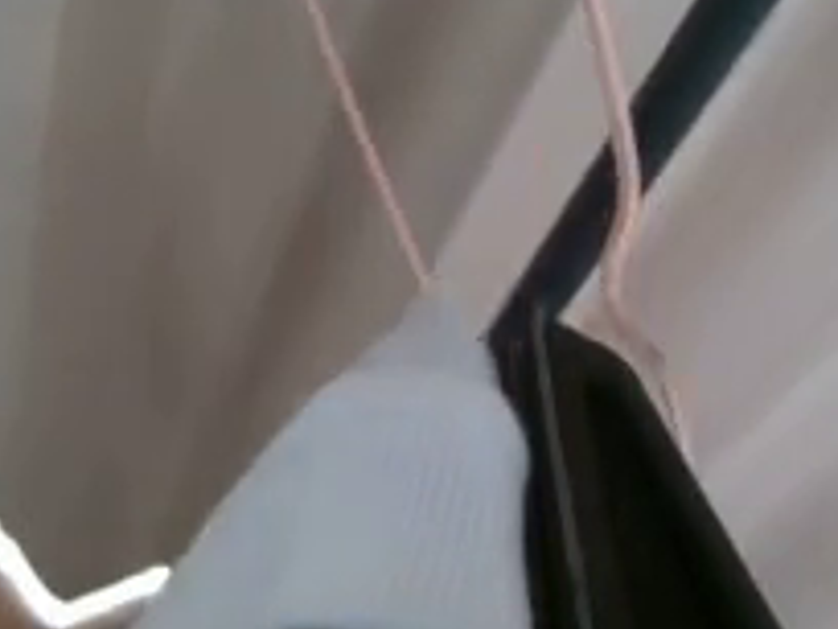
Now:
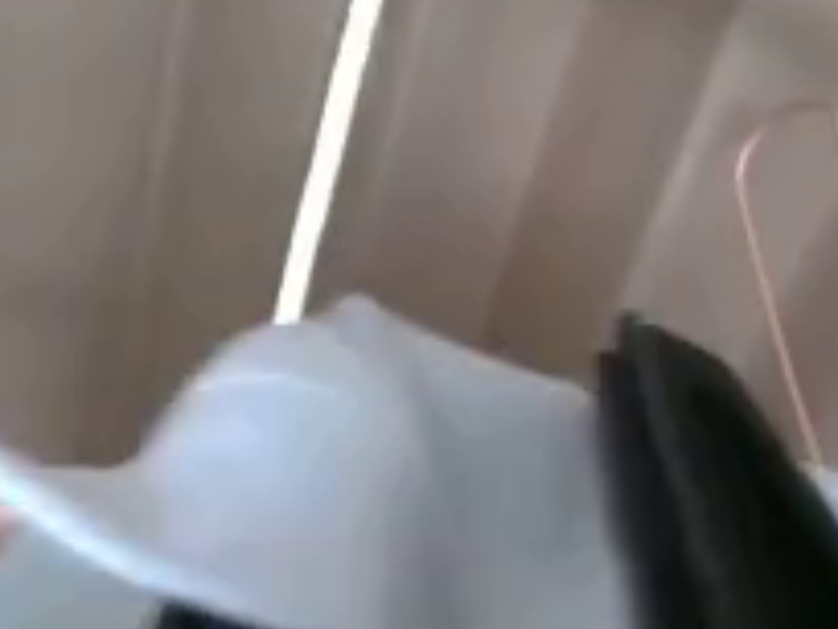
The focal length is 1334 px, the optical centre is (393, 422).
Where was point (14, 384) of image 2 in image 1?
out of view
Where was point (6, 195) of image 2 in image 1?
out of view
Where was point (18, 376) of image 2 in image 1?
out of view
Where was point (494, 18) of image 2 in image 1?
out of view
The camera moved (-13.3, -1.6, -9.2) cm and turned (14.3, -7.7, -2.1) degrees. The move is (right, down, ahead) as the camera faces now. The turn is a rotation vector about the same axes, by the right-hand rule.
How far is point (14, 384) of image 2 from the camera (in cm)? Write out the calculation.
Match in image 1: out of view, so can't triangulate
Depth ≈ 103.2 cm
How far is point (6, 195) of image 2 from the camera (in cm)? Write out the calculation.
Match in image 1: out of view, so can't triangulate
Depth ≈ 90.5 cm
